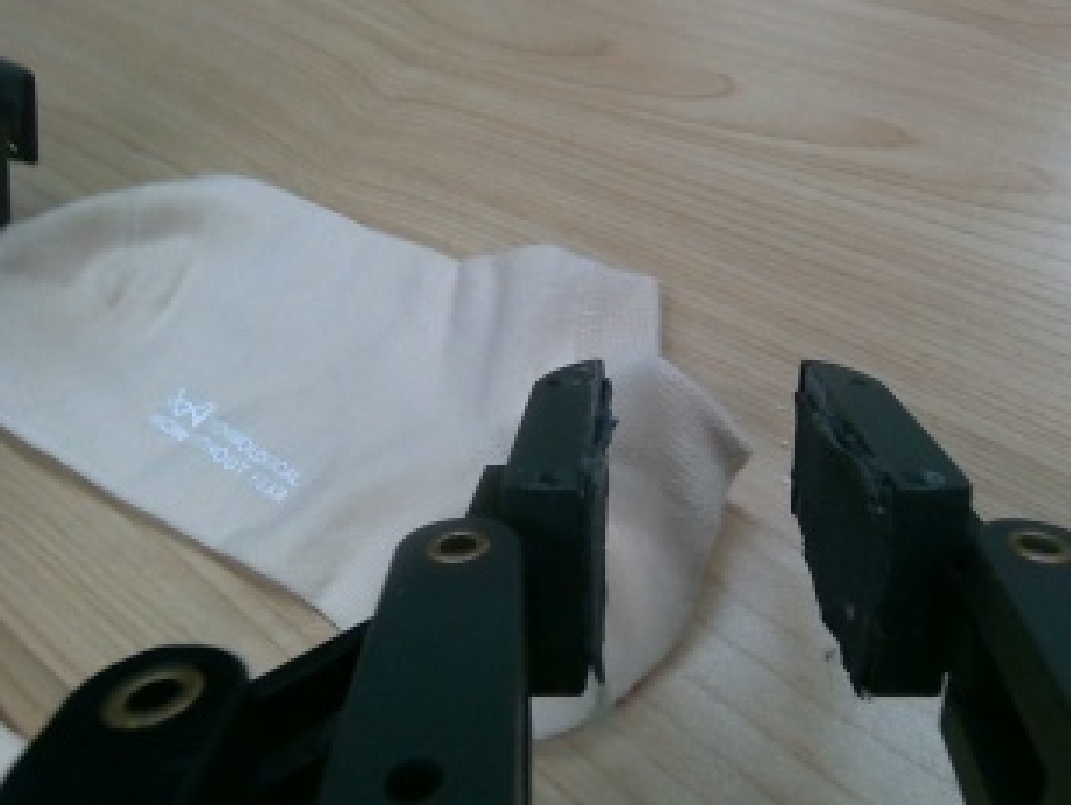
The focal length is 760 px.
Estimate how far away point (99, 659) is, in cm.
13.8
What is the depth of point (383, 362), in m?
0.168
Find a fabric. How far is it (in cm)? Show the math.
Position in the image: (253, 358)
Opposite edges: (259, 572), (433, 252)
Apparent size = √((433 − 259)² + (572 − 252)²) = 364 px
True size ≈ 8.1 cm
Distance = focal length × true size ÷ apparent size = 760 × 8.1 ÷ 364 = 16.9 cm
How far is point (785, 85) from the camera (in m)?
0.205
